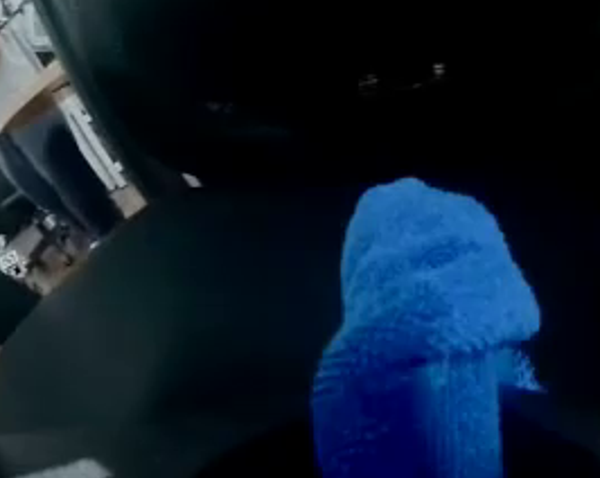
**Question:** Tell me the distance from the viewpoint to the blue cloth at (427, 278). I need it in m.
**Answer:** It's roughly 0.074 m from the lens.

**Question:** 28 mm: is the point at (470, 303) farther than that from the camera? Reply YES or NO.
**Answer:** YES

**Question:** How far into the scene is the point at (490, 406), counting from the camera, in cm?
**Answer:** Maybe 6.4 cm.

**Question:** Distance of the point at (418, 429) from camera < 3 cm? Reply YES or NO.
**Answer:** NO

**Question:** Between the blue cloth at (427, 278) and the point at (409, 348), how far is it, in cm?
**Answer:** They're about 1.7 cm apart.

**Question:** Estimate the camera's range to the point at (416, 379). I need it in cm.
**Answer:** I'd estimate 6.6 cm.

